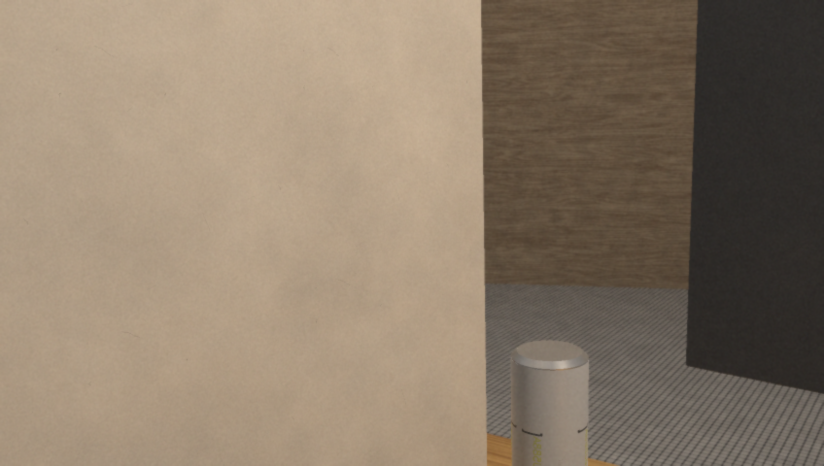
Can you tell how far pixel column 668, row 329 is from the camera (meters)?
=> I'd estimate 3.09 m.
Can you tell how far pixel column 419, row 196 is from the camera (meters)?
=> I'd estimate 0.36 m.
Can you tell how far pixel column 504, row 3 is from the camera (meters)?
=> I'd estimate 3.61 m.
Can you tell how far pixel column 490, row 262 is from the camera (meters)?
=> I'd estimate 3.84 m.
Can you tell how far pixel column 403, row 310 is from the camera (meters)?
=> I'd estimate 0.36 m.
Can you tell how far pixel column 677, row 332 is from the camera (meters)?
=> I'd estimate 3.05 m.
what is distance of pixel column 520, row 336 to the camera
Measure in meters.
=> I'd say 3.06 m.
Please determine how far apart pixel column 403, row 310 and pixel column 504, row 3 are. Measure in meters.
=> Just about 3.43 m.
